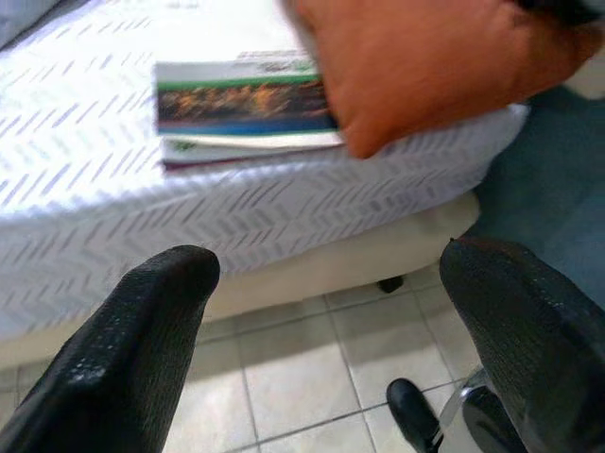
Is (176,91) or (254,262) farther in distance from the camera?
(254,262)

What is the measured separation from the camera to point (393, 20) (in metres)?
0.314

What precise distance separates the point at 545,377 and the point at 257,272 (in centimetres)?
45.6

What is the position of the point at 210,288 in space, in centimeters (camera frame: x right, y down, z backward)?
(-2.5, 1.7, -10.2)

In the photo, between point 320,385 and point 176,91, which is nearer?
point 176,91

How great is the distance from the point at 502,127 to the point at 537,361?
16.99 inches

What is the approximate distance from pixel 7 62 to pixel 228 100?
0.236 metres

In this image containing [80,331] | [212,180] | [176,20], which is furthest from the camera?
[176,20]

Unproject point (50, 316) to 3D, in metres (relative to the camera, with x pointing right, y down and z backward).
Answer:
(-0.298, 0.107, -0.446)

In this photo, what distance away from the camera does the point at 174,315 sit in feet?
0.245

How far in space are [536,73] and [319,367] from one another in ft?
1.908

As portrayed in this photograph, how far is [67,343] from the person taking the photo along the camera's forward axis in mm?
61

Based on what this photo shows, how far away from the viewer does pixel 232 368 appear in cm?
69.2

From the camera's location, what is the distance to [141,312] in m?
0.065

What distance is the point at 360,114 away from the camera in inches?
12.80

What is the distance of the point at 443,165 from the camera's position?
0.448 metres

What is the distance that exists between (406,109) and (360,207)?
0.163m

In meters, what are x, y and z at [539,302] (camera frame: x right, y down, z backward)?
(0.041, 0.014, -0.067)

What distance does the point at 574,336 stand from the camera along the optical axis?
0.060 meters

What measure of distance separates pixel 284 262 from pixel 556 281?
0.444 metres

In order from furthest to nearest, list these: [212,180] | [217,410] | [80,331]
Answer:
[217,410] > [212,180] > [80,331]

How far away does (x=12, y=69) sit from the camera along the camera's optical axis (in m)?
0.390

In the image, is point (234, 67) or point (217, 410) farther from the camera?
point (217, 410)
